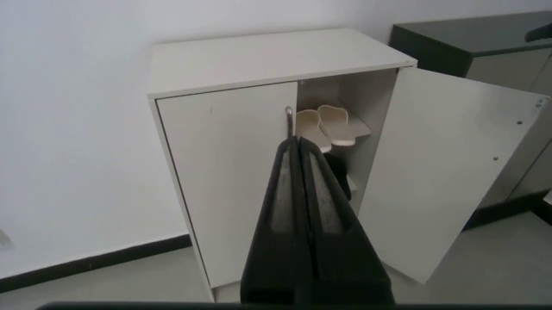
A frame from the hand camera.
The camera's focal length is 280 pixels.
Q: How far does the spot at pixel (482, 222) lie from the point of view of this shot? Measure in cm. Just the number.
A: 117.5
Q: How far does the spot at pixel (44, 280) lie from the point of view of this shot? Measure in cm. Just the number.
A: 90.8
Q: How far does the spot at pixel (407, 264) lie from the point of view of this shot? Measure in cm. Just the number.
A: 79.1
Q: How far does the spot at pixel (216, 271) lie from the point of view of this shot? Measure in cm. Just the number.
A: 72.5
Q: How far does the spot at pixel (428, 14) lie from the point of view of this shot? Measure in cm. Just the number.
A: 76.8
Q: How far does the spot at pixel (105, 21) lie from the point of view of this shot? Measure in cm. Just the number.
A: 56.2
